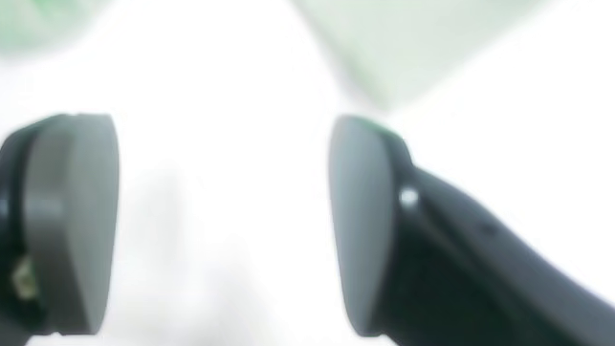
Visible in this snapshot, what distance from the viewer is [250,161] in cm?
19.9

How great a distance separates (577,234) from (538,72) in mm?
60

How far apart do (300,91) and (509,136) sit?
0.076m

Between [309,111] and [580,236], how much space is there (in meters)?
0.102

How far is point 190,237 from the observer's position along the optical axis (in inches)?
7.50

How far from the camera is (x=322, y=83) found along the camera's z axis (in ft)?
0.680

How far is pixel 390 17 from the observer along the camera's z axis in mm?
214

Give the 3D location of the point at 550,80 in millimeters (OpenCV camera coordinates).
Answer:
(86, -34, 208)

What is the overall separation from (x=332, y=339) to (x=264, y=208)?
52 mm

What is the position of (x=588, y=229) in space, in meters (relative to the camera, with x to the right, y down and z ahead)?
(0.093, 0.019, 0.195)

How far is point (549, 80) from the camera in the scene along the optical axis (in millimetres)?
208

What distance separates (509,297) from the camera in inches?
2.68

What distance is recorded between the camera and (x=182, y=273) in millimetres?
186

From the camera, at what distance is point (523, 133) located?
0.665 feet

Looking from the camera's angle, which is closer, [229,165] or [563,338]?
[563,338]

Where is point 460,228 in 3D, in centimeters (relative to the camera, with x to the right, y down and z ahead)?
(2.1, 0.8, 7.9)

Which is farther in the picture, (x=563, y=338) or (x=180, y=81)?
(x=180, y=81)

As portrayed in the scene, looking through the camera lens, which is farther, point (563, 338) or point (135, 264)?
point (135, 264)

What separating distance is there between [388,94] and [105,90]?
0.112 meters

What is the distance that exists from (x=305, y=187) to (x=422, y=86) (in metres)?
0.058

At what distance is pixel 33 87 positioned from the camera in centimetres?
20.5
